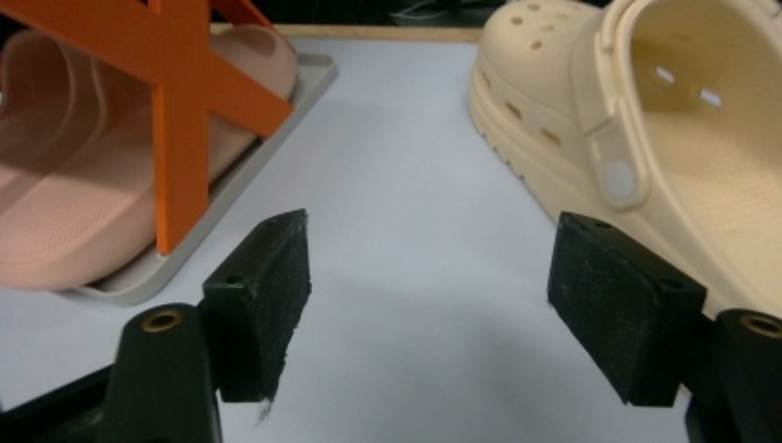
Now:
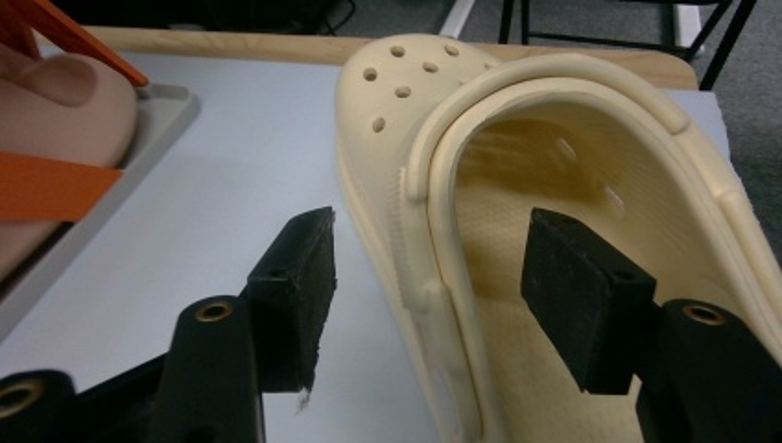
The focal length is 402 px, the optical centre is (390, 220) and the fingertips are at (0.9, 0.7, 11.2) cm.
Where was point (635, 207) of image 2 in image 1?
[732, 95]
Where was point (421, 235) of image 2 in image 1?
[610, 72]
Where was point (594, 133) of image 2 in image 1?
[706, 35]
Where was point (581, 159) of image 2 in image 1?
[679, 77]
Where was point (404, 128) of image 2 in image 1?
[560, 42]
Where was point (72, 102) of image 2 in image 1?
[264, 53]
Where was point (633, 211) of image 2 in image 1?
[730, 99]
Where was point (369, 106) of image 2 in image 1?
[522, 38]
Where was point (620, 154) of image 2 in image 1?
[725, 46]
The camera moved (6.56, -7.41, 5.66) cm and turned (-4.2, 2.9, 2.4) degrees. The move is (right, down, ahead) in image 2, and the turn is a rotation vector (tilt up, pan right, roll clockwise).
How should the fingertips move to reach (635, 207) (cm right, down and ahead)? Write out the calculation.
Match in image 1: (732, 95)
Lens distortion: small
With the camera's turn undone = (732, 95) rotated by (4.2, -2.9, -2.4) degrees = (701, 54)
Parallax in y = 54 − 207 = -153 px
Pixels from centre = 54 − 220 = -166 px
Depth = (focal length × move down − pixels from centre × move ahead) ÷ parallax = (402 × (-7.41) − (-166) × 5.66) ÷ (-153) = (-2978.82 − (-939.56)) ÷ (-153) = -2039.26 ÷ (-153) = 13.3 cm
Right of the camera = (x − centre x) × depth ÷ focal length = (635 − 390) × 13.3 ÷ 402 = 8.1 cm
Down from the camera = (y − centre y) × depth ÷ focal length = (207 − 220) × 13.3 ÷ 402 = -0.4 cm
Offset = (right, down, depth) − fingertips = (8.1, -0.4, 13.3) − (0.9, 0.7, 11.2) = (7.2, -1.1, 2.1) cm
Would closing now pinch that exact spot? no
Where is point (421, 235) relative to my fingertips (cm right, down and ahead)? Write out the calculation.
Match in image 1: (610, 72)
Lens distortion: small
With the camera's turn undone = (610, 72) rotated by (4.2, -2.9, -2.4) degrees = (584, 33)
Parallax in y = 33 − 235 = -202 px
Pixels from centre = 33 − 220 = -187 px
Depth = (focal length × move down − pixels from centre × move ahead) ÷ parallax = (402 × (-7.41) − (-187) × 5.66) ÷ (-202) = (-2978.82 − (-1058.42)) ÷ (-202) = -1920.4 ÷ (-202) = 9.5 cm
Right of the camera = (x − centre x) × depth ÷ focal length = (421 − 390) × 9.5 ÷ 402 = 0.7 cm
Down from the camera = (y − centre y) × depth ÷ focal length = (235 − 220) × 9.5 ÷ 402 = 0.4 cm
Offset = (right, down, depth) − fingertips = (0.7, 0.4, 9.5) − (0.9, 0.7, 11.2) = (-0.2, -0.3, -1.7) cm
Would closing now pinch that exact spot? yes
